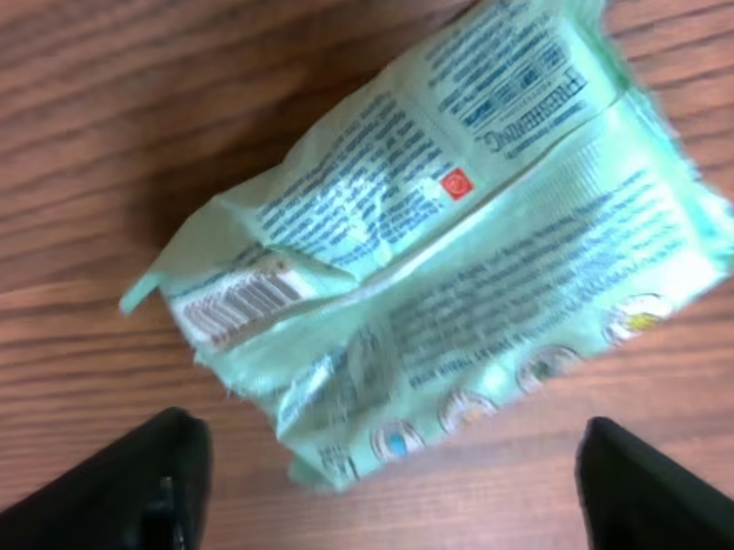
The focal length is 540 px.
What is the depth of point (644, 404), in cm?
16.1
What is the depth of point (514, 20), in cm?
9.2
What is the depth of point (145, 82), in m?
0.123
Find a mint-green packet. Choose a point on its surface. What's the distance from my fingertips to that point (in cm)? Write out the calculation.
Where the fingertips would meet: pixel (384, 443), depth ≈ 9.5 cm
Mint-green packet: pixel (484, 224), depth ≈ 10.8 cm
Forward = object depth - fingertip depth = 10.8 - 9.5 = 1.3 cm
Right of the fingertips ≈ 2.0 cm
Down from the fingertips ≈ -3.9 cm
Distance = √(forward² + right² + down²) = √(1.3² + 2.0² + (-3.9)²) = 4.6 cm
